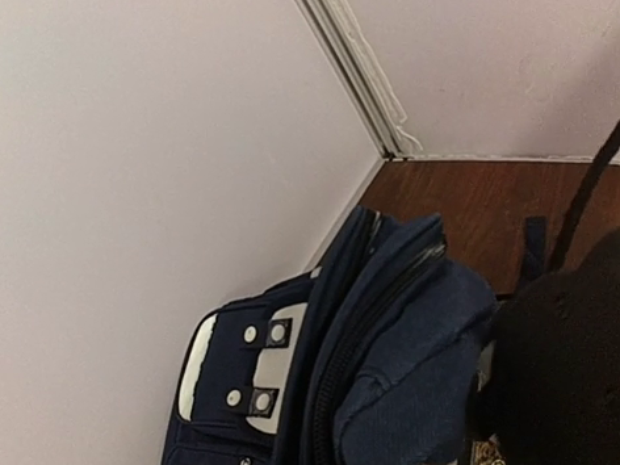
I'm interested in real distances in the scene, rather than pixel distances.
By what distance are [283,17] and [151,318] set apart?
44.4cm

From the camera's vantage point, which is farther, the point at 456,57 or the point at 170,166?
the point at 456,57

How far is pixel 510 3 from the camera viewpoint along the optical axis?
45.8 cm

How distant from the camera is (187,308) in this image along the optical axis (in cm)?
51.7

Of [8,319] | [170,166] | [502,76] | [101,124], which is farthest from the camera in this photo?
[502,76]

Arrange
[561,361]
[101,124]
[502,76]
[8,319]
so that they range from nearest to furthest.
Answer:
[561,361]
[8,319]
[101,124]
[502,76]

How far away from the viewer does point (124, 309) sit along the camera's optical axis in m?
0.461

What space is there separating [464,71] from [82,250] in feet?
1.778

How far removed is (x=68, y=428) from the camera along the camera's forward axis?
0.408 meters

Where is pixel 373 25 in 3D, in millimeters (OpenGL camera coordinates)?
(88, 310, -607)

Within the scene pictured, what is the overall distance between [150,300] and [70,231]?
12.2 cm

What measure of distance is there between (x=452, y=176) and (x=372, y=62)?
0.223 metres

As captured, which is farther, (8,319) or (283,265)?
(283,265)

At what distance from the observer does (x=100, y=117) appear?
430mm

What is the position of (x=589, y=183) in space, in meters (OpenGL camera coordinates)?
(0.327, 0.063, -0.446)

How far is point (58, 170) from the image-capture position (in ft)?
1.323

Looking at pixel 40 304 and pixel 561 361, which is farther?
pixel 40 304

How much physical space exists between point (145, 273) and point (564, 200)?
0.499m

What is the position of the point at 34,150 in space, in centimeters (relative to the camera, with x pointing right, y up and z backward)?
(-27.8, 8.5, -38.4)

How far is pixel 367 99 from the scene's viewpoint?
70.1 centimetres

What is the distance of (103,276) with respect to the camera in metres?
0.443

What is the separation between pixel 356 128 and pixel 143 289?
16.82 inches

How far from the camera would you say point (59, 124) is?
40.0cm
